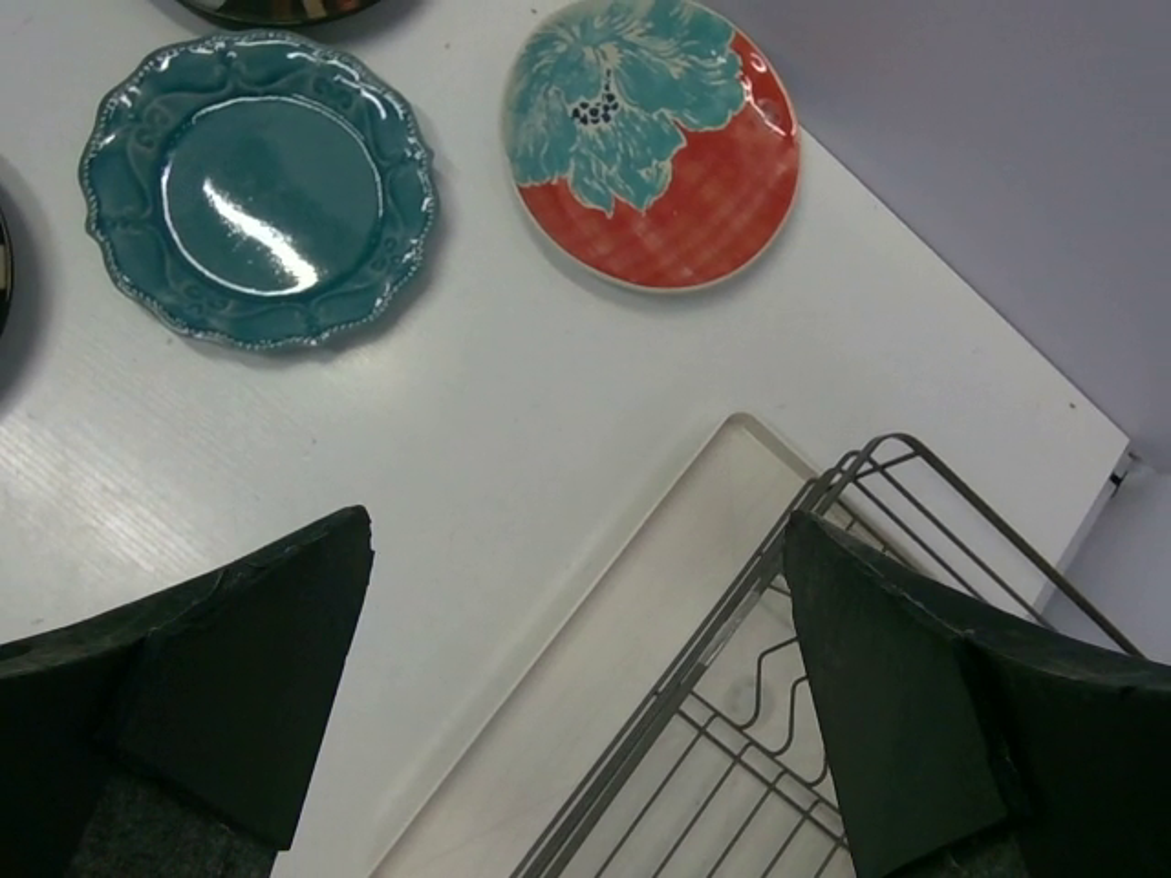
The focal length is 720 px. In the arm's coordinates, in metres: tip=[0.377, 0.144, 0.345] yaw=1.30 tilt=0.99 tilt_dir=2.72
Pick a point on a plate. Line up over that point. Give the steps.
Plate: at (258, 183)
Spot straight below the gripper: (486, 513)
Error right in the image ≈ -0.148 m
Error up in the image ≈ 0.207 m
Image right, in the arm's axes = (cos(yaw), sin(yaw)) = (cos(1.30), sin(1.30)) = (0.267, 0.964)
Image up, in the arm's axes = (-sin(yaw), cos(yaw)) = (-0.964, 0.267)
Move = error right · image right + error up · image up = -0.148 · (0.267, 0.964) + 0.207 · (-0.964, 0.267) = (-0.239, -0.087) m
Target = tip + move = (0.377, 0.144) + (-0.239, -0.087) = (0.138, 0.057) m
Distance to move = √((-0.239)² + (-0.087)²) = 0.254 m
Lined up before the move (within 0.02 m)? 0.254 ≥ 0.02, so no
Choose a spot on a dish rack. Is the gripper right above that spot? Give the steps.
Dish rack: at (714, 785)
Spot straight below the gripper: (486, 513)
Error right in the image ≈ 0.147 m
Error up in the image ≈ -0.175 m
Image right, in the arm's axes = (cos(yaw), sin(yaw)) = (cos(1.30), sin(1.30)) = (0.267, 0.964)
Image up, in the arm's axes = (-sin(yaw), cos(yaw)) = (-0.964, 0.267)
Move = error right · image right + error up · image up = 0.147 · (0.267, 0.964) + (-0.175) · (-0.964, 0.267) = (0.208, 0.095) m
Target = tip + move = (0.377, 0.144) + (0.208, 0.095) = (0.585, 0.239) m
Distance to move = √(0.208² + 0.095²) = 0.229 m
Lined up (within 0.02 m)? 0.229 ≥ 0.02, so no
